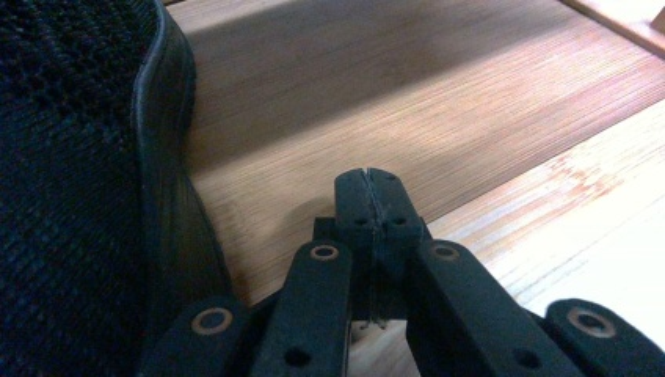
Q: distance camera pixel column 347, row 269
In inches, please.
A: 2.6
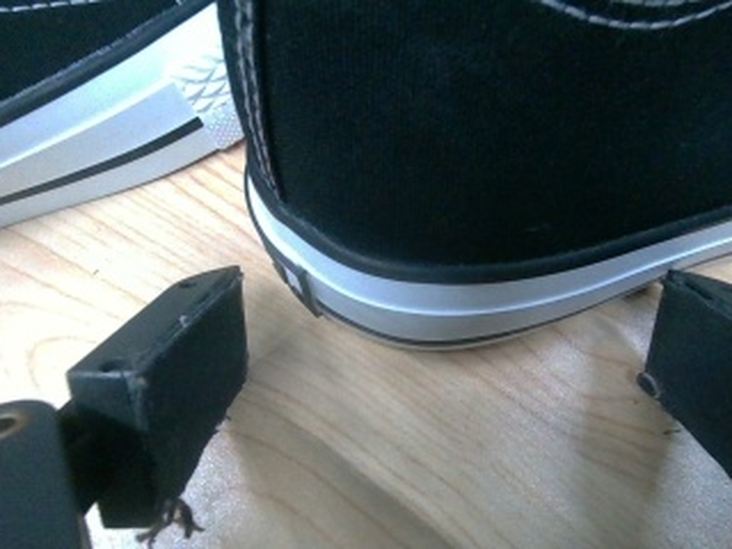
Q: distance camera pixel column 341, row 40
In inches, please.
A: 2.1
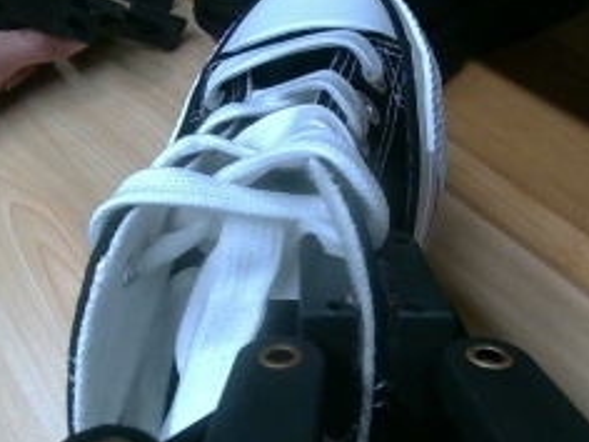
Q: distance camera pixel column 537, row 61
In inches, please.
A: 12.7
